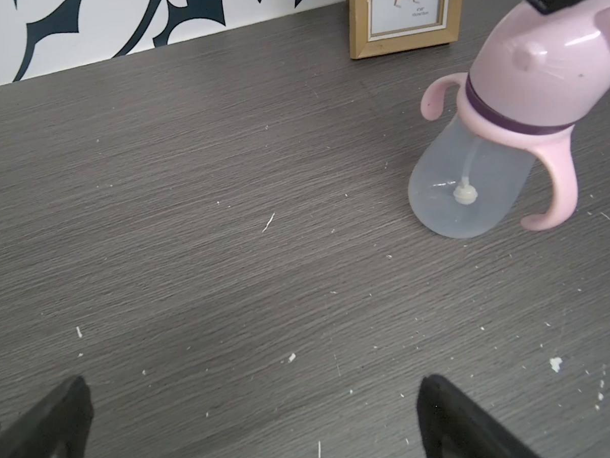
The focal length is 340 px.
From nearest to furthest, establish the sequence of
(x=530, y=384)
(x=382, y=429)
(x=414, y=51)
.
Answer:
1. (x=382, y=429)
2. (x=530, y=384)
3. (x=414, y=51)

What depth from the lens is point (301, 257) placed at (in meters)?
0.314

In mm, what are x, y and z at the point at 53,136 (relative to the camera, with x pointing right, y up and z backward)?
(-312, 106, -370)

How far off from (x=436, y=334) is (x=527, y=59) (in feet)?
0.614

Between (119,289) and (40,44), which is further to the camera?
(40,44)

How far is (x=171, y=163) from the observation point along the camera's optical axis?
1.178ft

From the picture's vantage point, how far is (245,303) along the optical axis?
0.945 feet

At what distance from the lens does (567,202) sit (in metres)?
0.245

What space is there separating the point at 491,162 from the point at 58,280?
36.8 centimetres

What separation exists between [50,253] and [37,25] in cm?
32.2

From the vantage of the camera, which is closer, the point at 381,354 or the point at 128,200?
the point at 381,354

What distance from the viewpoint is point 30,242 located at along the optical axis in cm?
29.6

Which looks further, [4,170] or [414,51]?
[414,51]

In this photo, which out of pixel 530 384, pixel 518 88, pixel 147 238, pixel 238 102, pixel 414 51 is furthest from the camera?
pixel 414 51

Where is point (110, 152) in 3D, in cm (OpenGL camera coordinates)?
(-22.8, 8.4, -36.2)

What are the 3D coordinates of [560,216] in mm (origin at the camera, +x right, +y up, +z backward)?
(163, 9, -253)

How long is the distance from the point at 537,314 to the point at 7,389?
16.44 inches

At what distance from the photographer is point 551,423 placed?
270mm

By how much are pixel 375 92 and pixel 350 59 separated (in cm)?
7.1

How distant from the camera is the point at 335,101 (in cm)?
42.5

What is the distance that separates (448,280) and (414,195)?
0.075 metres

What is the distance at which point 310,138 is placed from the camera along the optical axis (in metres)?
0.391

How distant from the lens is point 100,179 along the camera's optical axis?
342mm
